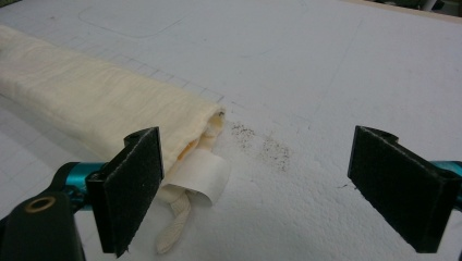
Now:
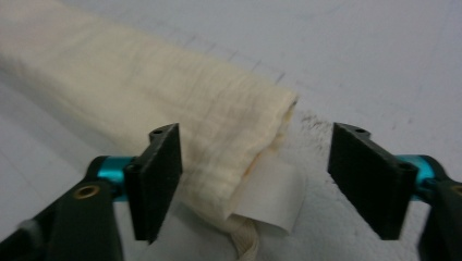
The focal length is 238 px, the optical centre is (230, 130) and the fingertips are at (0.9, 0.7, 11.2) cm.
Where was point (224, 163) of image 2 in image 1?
[166, 147]
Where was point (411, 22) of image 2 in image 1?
[318, 61]
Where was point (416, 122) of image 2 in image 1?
[313, 128]
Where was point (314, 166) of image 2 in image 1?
[238, 159]
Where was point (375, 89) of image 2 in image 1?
[288, 107]
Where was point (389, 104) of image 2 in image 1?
[296, 117]
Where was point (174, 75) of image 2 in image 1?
[135, 93]
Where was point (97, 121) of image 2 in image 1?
[72, 123]
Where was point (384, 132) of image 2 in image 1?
[290, 135]
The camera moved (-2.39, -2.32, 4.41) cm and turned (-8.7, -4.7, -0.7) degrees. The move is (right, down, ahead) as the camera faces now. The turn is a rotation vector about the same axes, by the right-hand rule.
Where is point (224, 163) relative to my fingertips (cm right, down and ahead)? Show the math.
In image 1: (166, 147)
Lens distortion: small
Without the rotation = (166, 147) rotated by (8.7, 4.7, 0.7) degrees = (187, 110)
Shift in y = 110 − 163 = -53 px
Pixels from centre = 110 − 130 = -20 px
Depth = (focal length × move down − pixels from centre × move ahead) ÷ shift = (238 × (-2.32) − (-20) × 4.41) ÷ (-53) = (-552.16 − (-88.2)) ÷ (-53) = -463.96 ÷ (-53) = 8.8 cm
Right of the camera = (x − centre x) × depth ÷ focal length = (224 − 230) × 8.8 ÷ 238 = -0.2 cm
Down from the camera = (y − centre y) × depth ÷ focal length = (163 − 130) × 8.8 ÷ 238 = 1.2 cm
From the fingertips = (right, down, depth) − fingertips = (-0.2, 1.2, 8.8) − (0.9, 0.7, 11.2) = (-1.1, 0.5, -2.4) cm
Between the fingers? maybe
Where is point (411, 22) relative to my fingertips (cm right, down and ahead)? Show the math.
In image 1: (318, 61)
Lens distortion: small
Without the rotation = (318, 61) rotated by (8.7, 4.7, 0.7) degrees = (348, 18)
Shift in x = 348 − 411 = -63 px
Pixels from centre = 348 − 230 = 118 px
Depth = (focal length × move right − pixels from centre × move ahead) ÷ shift = (238 × (-2.39) − 118 × 4.41) ÷ (-63) = (-568.82 − 520.38) ÷ (-63) = -1089.2 ÷ (-63) = 17.3 cm
Right of the camera ≈ 13.3 cm
Down from the camera ≈ -8.0 cm
From the fingertips = (right, down, depth) − fingertips = (13.3, -8.0, 17.3) − (0.9, 0.7, 11.2) = (12.4, -8.7, 6.1) cm
Between the fingers? no
